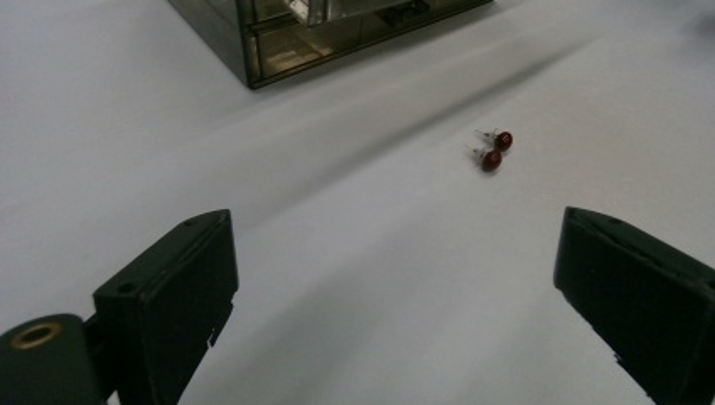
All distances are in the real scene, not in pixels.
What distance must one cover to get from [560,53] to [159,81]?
279 mm

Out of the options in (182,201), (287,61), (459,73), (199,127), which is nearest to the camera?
(182,201)

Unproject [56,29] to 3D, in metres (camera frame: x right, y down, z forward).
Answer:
(-0.181, -0.104, 0.219)

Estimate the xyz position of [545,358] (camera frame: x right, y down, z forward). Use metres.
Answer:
(0.073, 0.060, 0.139)

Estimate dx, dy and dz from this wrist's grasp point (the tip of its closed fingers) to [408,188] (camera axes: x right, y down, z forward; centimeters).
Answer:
(1.5, -1.3, 6.8)

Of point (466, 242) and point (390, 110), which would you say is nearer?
point (466, 242)

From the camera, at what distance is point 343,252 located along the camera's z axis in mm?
155

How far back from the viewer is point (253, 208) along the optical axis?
0.162 meters

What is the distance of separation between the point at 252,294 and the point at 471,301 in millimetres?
88

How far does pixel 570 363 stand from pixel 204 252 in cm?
14.1

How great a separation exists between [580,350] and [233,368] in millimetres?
132

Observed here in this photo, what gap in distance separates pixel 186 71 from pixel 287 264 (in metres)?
0.138

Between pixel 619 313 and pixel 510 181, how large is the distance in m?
0.125

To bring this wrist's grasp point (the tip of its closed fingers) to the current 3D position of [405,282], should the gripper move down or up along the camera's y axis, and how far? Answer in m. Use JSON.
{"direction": "down", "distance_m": 0.027}

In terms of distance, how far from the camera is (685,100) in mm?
258

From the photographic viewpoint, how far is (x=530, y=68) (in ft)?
0.846

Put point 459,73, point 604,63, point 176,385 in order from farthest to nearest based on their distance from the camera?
point 604,63
point 459,73
point 176,385

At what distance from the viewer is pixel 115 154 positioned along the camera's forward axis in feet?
0.560

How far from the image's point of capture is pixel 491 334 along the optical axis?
0.466 ft

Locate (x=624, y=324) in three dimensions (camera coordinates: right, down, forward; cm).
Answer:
(5.4, 2.5, 7.2)

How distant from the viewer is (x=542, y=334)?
0.473 ft

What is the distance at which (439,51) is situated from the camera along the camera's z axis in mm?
256

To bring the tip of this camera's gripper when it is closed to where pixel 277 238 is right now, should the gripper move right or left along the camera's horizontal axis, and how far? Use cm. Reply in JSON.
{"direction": "left", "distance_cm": 4.4}

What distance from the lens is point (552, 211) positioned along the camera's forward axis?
183mm

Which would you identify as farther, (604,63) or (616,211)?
(604,63)

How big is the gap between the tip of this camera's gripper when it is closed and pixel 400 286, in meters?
0.047

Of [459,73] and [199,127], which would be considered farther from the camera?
[459,73]
